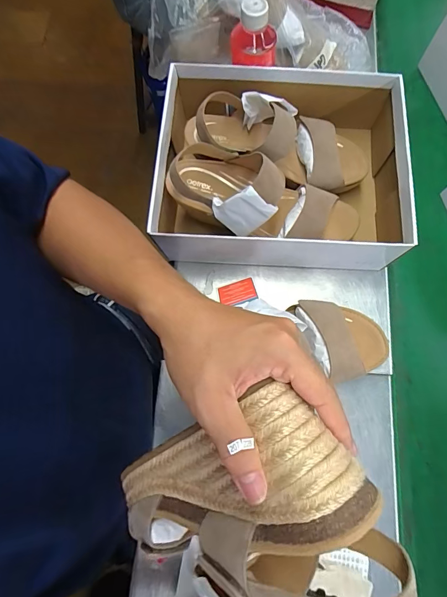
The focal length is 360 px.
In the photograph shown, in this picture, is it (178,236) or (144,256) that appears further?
(178,236)

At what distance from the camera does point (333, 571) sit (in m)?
0.415

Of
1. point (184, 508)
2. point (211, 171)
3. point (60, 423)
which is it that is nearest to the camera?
point (184, 508)

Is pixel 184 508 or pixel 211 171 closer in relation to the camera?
pixel 184 508

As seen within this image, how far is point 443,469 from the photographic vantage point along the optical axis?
446mm

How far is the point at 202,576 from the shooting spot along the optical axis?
23.3cm

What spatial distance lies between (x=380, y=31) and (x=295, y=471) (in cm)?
71.2

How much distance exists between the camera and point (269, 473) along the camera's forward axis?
0.201 metres

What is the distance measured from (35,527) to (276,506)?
0.167 metres

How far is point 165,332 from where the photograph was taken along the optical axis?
23.5cm

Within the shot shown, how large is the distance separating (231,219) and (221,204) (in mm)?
22

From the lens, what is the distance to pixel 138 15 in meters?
0.826

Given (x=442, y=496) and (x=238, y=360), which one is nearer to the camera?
(x=238, y=360)

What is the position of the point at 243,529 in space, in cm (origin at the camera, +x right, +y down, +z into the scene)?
(1.2, 12.6, 21.3)

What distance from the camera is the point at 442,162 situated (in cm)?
50.1

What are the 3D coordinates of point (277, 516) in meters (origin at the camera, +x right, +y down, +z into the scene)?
(0.029, 0.111, 0.196)

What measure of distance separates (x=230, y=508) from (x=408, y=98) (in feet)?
1.872

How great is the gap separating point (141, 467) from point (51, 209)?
21.4cm

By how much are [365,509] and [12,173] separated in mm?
314

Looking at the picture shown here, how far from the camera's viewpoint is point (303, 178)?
0.474 metres

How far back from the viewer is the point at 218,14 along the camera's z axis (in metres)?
0.427

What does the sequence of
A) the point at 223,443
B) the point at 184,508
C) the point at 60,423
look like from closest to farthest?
1. the point at 223,443
2. the point at 184,508
3. the point at 60,423

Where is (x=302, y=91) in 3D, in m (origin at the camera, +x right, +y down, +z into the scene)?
(0.109, -0.284, 0.450)
